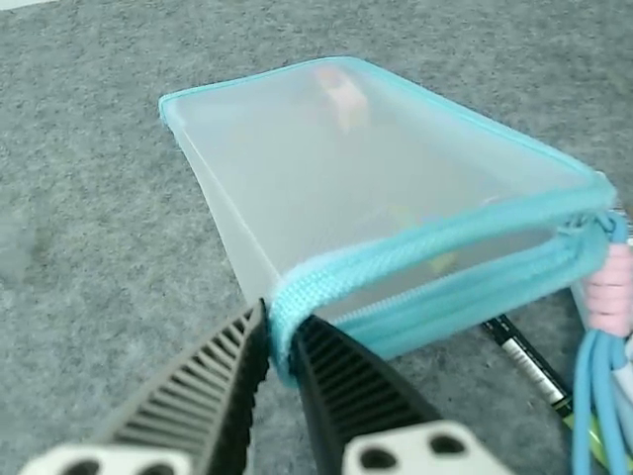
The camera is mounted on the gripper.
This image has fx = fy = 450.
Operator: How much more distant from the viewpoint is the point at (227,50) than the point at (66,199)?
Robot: about 5.6 cm
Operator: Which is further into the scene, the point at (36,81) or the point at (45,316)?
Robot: the point at (36,81)
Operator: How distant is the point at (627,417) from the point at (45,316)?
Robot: about 25.6 cm
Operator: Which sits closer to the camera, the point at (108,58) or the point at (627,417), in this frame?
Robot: the point at (627,417)
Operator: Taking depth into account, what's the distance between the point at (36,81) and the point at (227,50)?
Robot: about 13.4 cm
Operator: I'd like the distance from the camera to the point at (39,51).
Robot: about 32.6 cm
